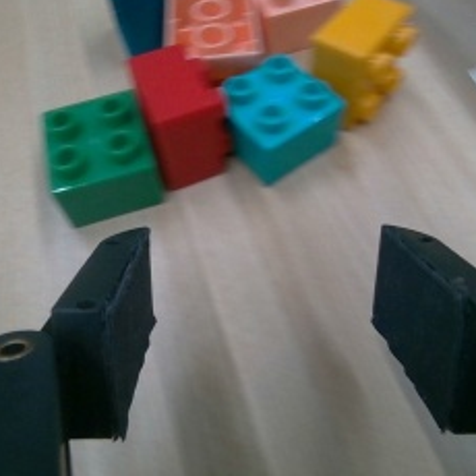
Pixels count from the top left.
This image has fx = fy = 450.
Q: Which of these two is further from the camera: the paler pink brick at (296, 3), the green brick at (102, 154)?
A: the paler pink brick
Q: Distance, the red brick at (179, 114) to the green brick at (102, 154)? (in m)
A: 0.028 m
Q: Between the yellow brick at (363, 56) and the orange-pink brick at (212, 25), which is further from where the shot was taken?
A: the orange-pink brick
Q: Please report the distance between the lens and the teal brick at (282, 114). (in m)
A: 0.137 m
